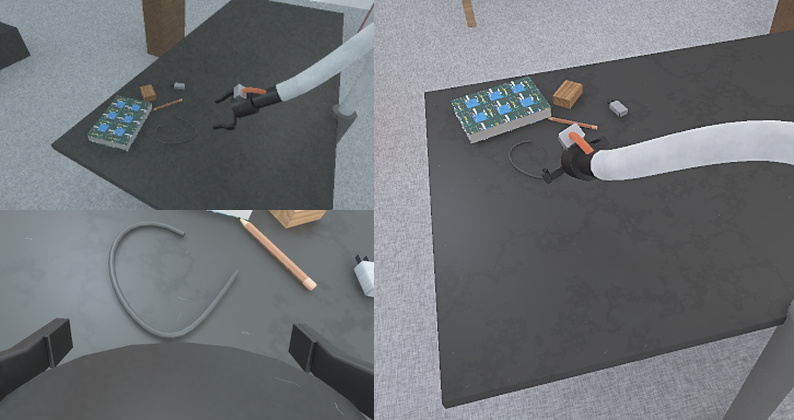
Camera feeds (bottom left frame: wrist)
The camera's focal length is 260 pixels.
To center on the charger, the arm must translate right.
The TCP, moving up or down in the tool frame to center on the pencil, needs to go 1.0 cm up.
The pencil lies at roughly 32.0 cm from the camera.
The charger has a depth from the camera of 32.3 cm.
From the hand's current position, the pencil is to the right.
